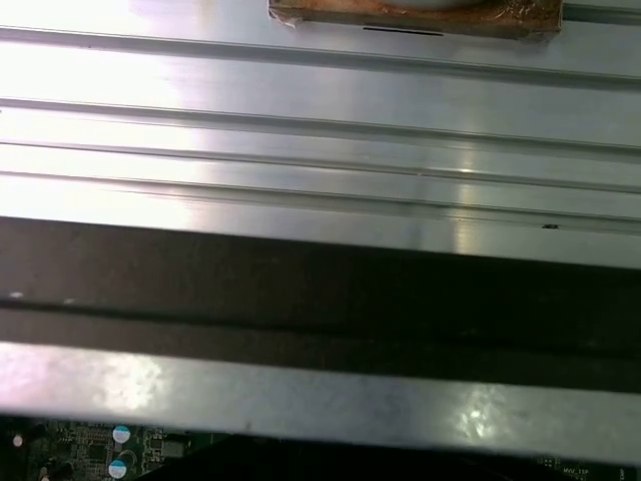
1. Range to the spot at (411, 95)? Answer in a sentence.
Judging by eye, the spot at (411, 95) is 220 millimeters from the camera.
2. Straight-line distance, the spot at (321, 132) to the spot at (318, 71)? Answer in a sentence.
Measured point to point, the spot at (321, 132) and the spot at (318, 71) are 34 millimeters apart.
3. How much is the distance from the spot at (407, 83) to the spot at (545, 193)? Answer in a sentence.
From the spot at (407, 83) to the spot at (545, 193) it is 100 millimeters.
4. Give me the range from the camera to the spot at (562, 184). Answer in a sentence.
The spot at (562, 184) appears at a camera distance of 223 millimeters.
